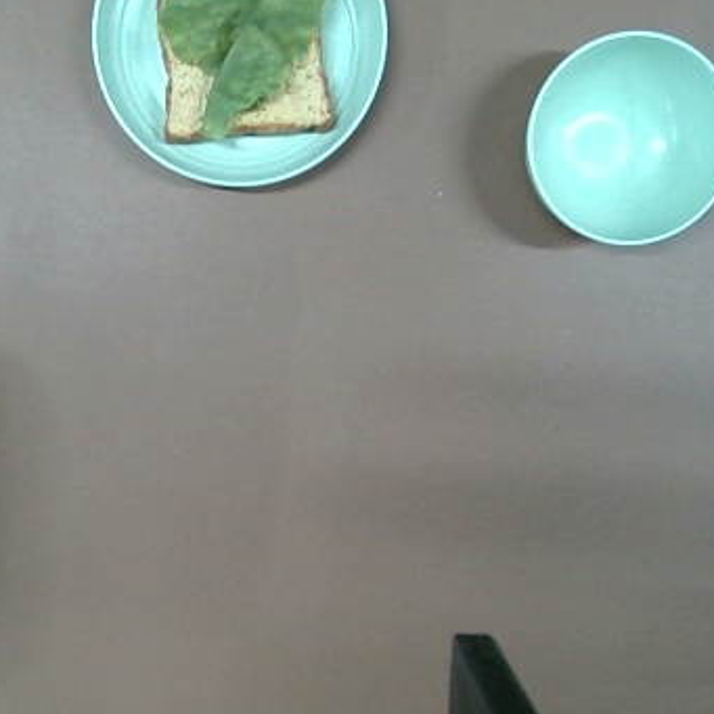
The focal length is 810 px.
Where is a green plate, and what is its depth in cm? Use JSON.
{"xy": [128, 63], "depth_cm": 55.8}
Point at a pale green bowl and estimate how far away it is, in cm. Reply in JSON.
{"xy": [631, 126], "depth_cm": 55.9}
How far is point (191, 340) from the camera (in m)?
0.59
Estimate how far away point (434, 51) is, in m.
0.57
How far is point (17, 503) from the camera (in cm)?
61.3
